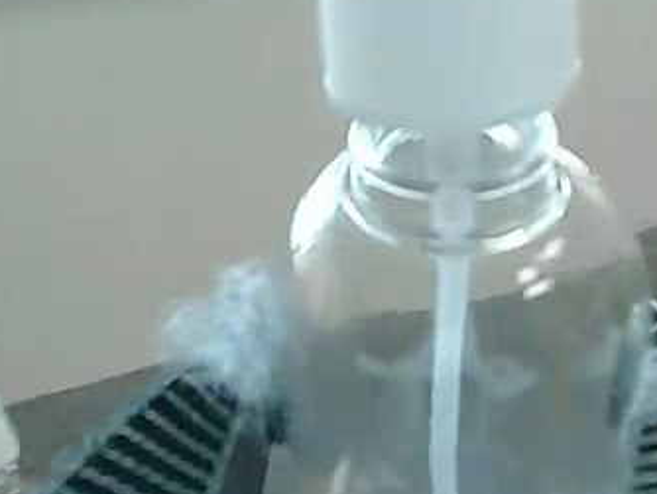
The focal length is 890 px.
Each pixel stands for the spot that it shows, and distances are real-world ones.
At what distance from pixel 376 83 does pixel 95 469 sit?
52 millimetres

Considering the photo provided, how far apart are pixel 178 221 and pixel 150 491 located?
1.294 feet

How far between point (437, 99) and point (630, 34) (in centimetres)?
52.6

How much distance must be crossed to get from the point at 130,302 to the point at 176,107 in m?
0.109

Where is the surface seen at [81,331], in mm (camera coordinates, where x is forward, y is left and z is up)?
(480, 132, -45)

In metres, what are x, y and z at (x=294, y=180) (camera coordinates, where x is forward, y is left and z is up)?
(0.503, 0.020, 0.038)

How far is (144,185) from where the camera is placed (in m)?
0.473

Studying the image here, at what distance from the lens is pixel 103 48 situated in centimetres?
44.8

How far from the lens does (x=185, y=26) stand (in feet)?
1.509

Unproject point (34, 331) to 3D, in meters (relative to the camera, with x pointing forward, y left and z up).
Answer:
(0.471, 0.154, -0.044)

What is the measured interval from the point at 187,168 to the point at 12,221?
93 mm

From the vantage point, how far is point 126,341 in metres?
0.491

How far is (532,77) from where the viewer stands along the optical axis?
0.084 m

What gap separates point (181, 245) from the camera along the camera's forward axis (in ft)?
1.603

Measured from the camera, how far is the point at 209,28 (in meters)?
0.465

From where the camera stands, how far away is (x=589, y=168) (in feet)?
1.889

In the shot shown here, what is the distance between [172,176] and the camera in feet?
1.565
